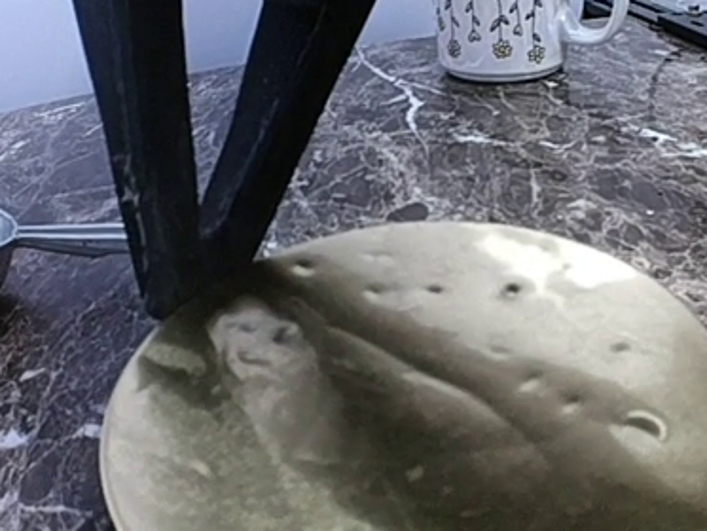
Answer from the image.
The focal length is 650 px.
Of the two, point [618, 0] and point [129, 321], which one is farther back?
point [618, 0]
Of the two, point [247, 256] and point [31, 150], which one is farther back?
point [31, 150]
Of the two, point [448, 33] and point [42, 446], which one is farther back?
point [448, 33]
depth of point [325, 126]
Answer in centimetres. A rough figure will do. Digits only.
35
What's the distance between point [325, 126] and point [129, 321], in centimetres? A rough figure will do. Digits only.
18
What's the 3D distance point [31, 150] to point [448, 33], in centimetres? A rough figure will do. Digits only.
28
